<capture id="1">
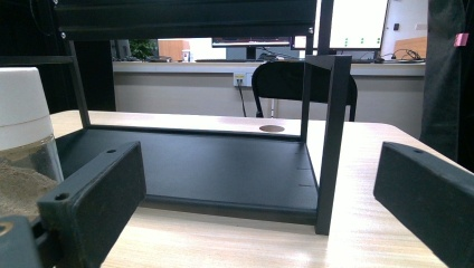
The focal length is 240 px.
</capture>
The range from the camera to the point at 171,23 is 0.334 m.
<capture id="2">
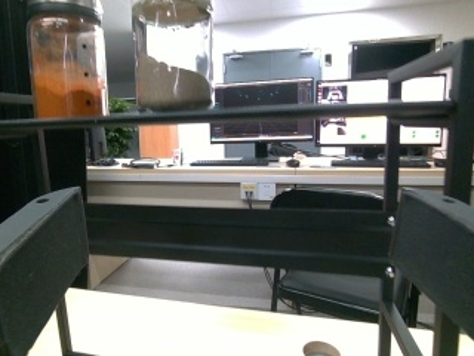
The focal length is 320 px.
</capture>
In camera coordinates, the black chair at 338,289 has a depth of 1.090 m.
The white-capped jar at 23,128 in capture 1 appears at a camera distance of 0.146 m.
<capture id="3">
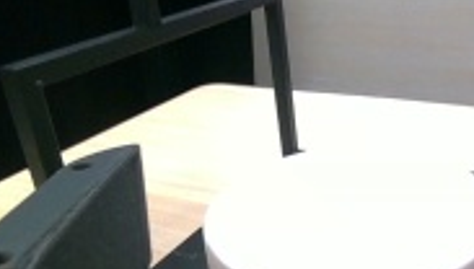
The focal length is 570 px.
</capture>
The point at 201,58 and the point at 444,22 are 0.668 m apart.
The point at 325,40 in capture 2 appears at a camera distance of 3.305 m.
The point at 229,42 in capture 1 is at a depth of 1.860 m.
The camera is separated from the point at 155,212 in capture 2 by 0.317 m.
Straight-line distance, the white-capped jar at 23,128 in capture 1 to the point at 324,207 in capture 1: 0.209 m.
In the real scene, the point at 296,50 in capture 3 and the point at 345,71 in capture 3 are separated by 0.177 m, point to point.
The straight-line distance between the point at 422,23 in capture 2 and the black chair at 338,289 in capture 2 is 3.103 m.
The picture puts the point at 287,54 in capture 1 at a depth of 1.936 m.
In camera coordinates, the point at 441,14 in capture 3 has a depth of 1.489 m.
